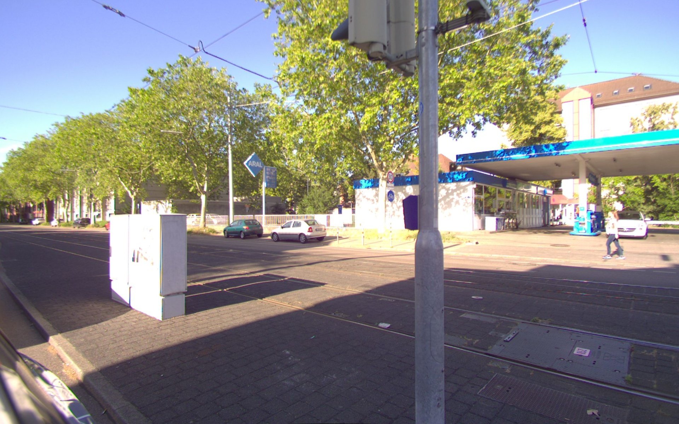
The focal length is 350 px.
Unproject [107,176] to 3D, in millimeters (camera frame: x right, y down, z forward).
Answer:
(-28929, -4302, 45069)

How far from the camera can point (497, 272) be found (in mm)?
8489

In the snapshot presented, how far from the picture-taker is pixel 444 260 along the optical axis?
11.5 m

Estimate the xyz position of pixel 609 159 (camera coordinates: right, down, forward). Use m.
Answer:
(16.80, -3.05, 21.56)

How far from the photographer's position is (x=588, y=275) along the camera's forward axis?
316 inches

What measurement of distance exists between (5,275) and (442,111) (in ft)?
38.5

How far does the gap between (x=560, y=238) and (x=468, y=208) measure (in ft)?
17.9

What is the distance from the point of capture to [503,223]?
24.2 m

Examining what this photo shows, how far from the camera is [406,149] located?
76.7 ft

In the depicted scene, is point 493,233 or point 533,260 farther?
point 493,233

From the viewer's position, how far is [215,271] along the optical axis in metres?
9.09

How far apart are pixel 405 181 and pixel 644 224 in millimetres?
13461

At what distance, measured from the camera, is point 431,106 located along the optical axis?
6.48 ft

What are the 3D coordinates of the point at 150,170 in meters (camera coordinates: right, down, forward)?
(-20.81, -4.42, 40.03)

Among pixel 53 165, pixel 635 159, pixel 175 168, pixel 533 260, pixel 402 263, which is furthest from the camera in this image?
pixel 53 165

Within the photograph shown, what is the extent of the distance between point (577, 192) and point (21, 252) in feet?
192

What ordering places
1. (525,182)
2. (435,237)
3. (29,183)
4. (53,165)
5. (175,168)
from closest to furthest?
(435,237) → (525,182) → (175,168) → (53,165) → (29,183)

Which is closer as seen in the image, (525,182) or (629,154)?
(629,154)

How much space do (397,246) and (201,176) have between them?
1094 inches

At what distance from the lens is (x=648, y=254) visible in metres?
12.4

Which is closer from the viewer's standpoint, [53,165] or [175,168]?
[175,168]

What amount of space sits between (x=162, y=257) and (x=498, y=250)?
14.0m

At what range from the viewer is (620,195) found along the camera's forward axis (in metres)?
40.2
